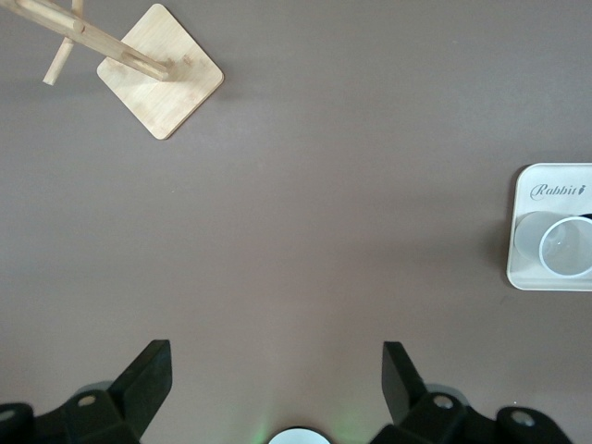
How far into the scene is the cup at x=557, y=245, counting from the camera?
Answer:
24.2 inches
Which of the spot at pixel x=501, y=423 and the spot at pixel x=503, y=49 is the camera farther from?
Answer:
the spot at pixel x=503, y=49
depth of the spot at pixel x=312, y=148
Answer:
24.2 inches
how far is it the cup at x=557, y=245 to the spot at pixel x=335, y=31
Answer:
20.6 inches
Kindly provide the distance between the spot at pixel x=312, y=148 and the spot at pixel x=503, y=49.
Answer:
13.5 inches
